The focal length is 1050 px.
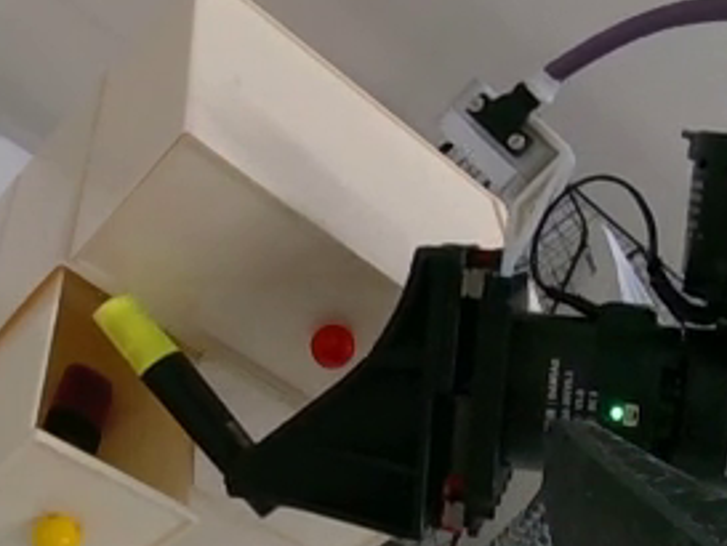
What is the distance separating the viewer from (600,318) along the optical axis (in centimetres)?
35.3

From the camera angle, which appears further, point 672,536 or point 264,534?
point 264,534

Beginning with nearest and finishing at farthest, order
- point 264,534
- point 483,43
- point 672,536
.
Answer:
point 672,536, point 264,534, point 483,43

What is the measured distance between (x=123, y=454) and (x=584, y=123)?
1.633 feet

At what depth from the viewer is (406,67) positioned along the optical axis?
2.531 feet

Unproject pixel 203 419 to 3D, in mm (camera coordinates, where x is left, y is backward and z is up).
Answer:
(61, -392, -56)

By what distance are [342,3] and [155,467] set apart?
0.420m

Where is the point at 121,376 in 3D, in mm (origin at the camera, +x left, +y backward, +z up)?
(114, -477, -49)

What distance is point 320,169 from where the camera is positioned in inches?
17.89

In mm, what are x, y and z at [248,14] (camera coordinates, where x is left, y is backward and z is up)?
(57, -517, 127)

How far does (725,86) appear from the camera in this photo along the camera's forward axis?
80.9cm

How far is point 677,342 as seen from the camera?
340 millimetres

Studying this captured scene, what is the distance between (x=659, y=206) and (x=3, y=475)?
2.098 ft

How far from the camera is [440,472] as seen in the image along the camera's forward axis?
0.356 meters

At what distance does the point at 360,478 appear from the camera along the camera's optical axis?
14.35 inches

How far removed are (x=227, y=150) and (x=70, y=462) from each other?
0.131 m

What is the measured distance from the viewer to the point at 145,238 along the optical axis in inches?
16.13

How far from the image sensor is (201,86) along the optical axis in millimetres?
419

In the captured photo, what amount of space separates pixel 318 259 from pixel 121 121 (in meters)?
0.115

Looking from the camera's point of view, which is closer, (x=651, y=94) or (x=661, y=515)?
(x=661, y=515)

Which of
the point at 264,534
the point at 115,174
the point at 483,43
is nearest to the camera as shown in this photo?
the point at 115,174

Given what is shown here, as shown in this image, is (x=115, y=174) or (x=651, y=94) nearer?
(x=115, y=174)

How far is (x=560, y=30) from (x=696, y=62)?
0.355 feet
